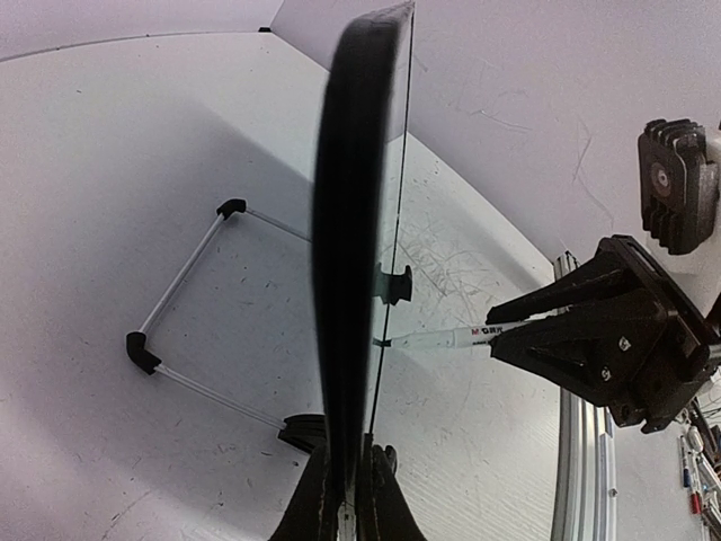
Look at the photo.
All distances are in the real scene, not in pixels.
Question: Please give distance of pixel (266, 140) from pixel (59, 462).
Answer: 14.2 inches

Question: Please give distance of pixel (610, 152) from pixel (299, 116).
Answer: 20.6 inches

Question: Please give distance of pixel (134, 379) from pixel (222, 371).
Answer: 2.1 inches

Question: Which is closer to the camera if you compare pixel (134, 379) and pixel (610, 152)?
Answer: pixel (134, 379)

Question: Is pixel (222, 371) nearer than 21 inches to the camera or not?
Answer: yes

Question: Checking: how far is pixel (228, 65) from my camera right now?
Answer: 18.9 inches

